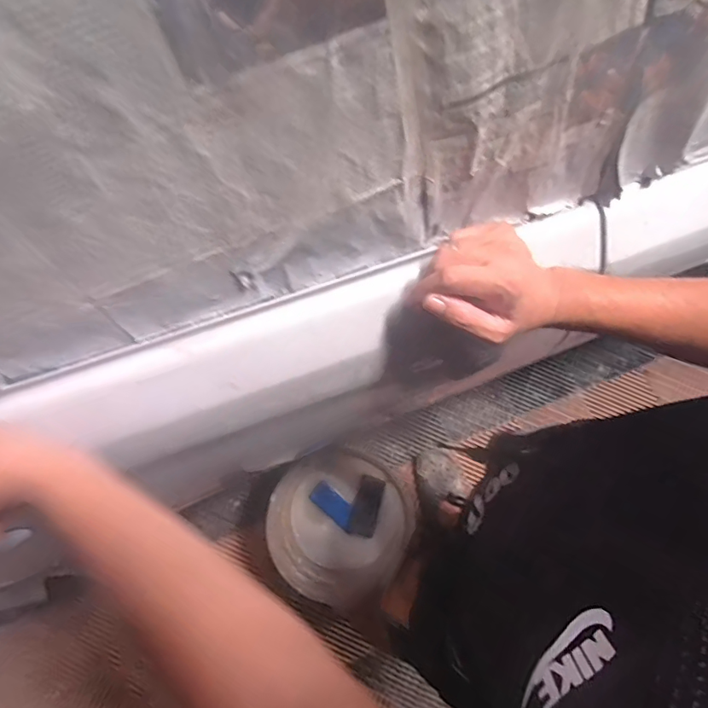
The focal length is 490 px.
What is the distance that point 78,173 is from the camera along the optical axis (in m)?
0.273

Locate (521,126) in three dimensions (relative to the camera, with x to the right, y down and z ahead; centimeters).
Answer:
(11.8, -16.1, 34.7)

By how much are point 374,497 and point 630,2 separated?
1.115m

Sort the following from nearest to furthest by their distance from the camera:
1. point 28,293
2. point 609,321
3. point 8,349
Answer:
1. point 28,293
2. point 8,349
3. point 609,321

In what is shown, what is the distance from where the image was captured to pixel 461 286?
0.371 metres

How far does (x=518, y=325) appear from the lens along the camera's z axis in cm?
39.4

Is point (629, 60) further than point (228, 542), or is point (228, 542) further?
point (228, 542)

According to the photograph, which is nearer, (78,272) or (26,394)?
(78,272)

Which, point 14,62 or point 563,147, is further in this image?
point 563,147

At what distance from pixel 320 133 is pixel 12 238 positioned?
0.632ft

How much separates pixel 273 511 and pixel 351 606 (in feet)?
0.842

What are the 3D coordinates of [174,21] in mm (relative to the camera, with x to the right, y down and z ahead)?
(-86, -159, 235)

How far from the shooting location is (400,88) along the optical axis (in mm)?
300

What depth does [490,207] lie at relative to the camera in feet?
1.369

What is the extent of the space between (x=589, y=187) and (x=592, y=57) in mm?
136

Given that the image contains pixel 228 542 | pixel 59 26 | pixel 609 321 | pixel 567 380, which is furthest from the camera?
pixel 567 380

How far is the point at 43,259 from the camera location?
0.305 m

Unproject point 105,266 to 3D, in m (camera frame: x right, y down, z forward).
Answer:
(-0.164, -0.058, 0.325)

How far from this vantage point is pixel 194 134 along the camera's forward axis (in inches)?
10.97

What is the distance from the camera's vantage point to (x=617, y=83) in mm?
343

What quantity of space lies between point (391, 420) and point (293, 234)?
3.533ft

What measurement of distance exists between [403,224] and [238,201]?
0.135 m

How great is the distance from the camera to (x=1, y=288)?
1.020 ft
